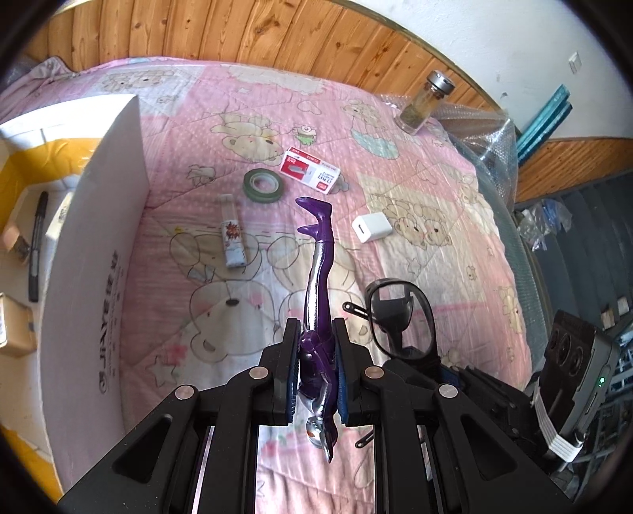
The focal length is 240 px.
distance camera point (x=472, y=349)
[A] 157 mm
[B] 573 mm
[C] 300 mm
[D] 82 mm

C

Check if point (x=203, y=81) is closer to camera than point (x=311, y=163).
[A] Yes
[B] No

B

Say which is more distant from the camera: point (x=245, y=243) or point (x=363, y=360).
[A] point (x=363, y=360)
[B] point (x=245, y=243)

B

